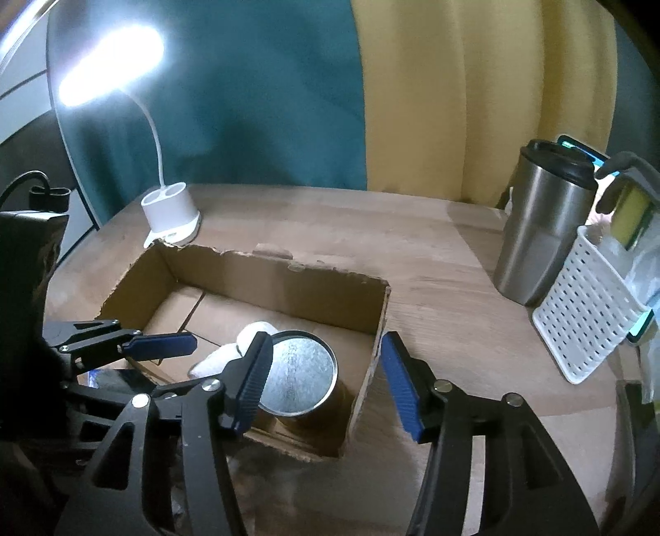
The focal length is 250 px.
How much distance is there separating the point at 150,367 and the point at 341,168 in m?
0.406

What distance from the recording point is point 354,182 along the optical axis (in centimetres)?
43.1

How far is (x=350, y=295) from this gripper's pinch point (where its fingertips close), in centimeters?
7.1

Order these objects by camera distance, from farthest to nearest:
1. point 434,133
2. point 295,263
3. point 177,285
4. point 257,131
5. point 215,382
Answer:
point 257,131
point 434,133
point 177,285
point 295,263
point 215,382

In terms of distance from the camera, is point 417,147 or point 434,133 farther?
point 417,147

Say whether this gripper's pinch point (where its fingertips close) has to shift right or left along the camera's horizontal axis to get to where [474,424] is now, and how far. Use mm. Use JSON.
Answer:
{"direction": "right", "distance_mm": 43}

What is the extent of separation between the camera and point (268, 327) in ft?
0.652

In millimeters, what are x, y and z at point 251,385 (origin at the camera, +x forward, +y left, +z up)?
(86, 29, -44)

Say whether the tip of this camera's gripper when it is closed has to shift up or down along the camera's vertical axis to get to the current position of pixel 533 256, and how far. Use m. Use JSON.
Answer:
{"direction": "up", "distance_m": 0.049}

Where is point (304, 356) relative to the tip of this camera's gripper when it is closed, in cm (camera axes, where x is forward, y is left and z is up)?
(1.3, 1.5, -1.4)

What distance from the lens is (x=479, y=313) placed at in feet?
0.736

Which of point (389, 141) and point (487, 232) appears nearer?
point (487, 232)

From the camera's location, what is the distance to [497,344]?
195mm

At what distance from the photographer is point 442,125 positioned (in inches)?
11.59

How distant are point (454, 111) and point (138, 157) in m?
0.732

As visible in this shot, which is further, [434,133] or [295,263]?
[434,133]

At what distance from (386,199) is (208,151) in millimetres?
377

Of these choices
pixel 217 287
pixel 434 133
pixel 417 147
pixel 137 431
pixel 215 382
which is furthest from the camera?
pixel 417 147

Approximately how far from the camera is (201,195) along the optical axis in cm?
48.4

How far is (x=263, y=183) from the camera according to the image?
48.5cm

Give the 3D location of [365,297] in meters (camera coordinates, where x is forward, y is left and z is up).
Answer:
(0.193, -0.029, -0.021)

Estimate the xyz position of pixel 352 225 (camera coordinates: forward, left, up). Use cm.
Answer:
(35.4, -3.5, 6.2)

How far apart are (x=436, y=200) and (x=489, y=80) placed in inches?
8.95

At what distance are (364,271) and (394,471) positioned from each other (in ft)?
0.679

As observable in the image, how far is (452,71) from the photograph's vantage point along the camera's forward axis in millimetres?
224

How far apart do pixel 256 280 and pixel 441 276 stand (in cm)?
19.9

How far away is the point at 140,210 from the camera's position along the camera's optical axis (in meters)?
0.477
